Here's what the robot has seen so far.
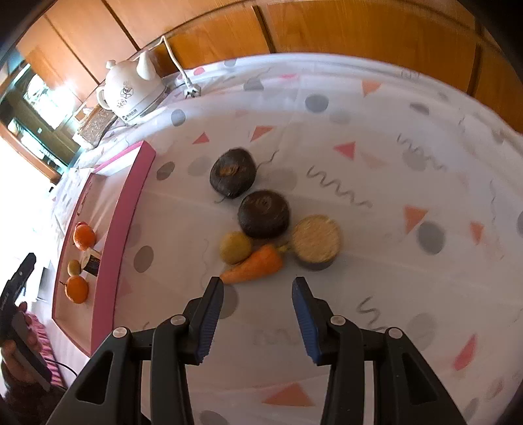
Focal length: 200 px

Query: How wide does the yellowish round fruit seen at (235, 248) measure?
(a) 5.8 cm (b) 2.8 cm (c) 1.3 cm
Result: (b)
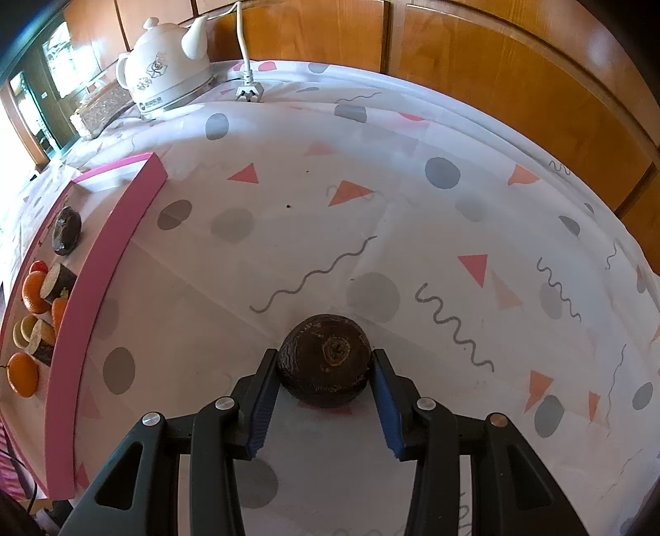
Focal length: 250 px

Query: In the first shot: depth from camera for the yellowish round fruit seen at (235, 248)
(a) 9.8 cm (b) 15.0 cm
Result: (b)
